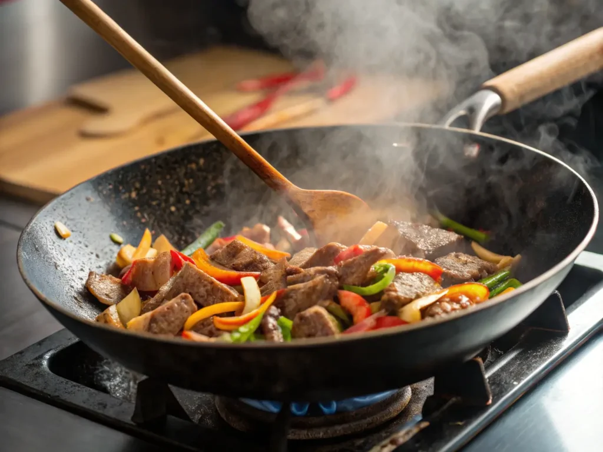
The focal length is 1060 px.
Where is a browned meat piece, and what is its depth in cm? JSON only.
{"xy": [194, 289], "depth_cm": 57.9}
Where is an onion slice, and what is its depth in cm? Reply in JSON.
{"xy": [250, 294], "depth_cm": 56.4}
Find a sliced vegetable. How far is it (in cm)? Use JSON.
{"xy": [219, 272], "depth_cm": 60.9}
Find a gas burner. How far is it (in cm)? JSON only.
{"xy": [315, 419], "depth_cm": 54.3}
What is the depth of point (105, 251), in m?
0.661
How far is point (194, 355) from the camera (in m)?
0.460
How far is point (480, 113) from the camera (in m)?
0.658
